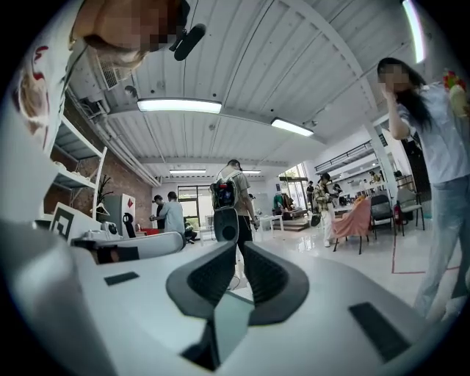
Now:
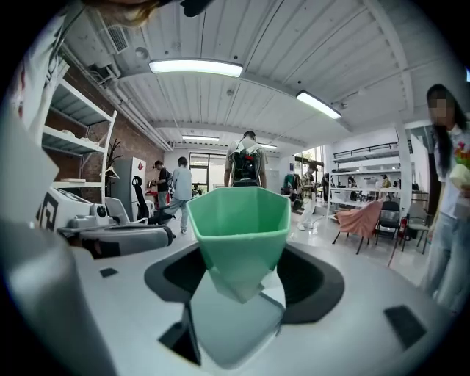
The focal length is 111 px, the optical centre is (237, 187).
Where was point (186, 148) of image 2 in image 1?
[174, 182]
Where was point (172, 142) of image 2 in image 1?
[160, 177]
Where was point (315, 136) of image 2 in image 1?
[294, 155]
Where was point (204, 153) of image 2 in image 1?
[192, 186]
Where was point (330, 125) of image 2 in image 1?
[305, 142]
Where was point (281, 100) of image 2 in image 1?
[258, 129]
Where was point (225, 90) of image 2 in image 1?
[208, 126]
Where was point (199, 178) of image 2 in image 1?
[189, 210]
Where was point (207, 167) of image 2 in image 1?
[196, 199]
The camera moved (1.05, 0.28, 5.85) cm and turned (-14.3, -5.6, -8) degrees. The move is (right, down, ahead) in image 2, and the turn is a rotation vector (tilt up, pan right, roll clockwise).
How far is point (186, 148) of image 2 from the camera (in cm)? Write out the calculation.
Match in image 1: (174, 182)
Lens distortion: too large to triangulate
Estimated depth ≈ 468.9 cm
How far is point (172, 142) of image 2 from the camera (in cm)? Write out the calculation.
Match in image 1: (160, 177)
Lens distortion: too large to triangulate
Estimated depth ≈ 441.0 cm
